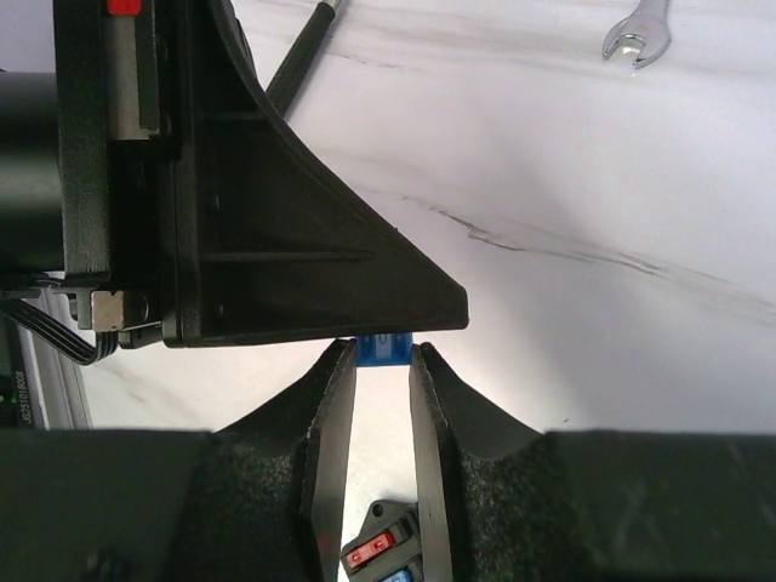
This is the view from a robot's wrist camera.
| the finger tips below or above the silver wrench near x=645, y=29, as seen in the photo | below |
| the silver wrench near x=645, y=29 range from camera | 26 centimeters |
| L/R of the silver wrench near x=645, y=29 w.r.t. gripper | right |
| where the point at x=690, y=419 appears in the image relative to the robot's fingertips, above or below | below |
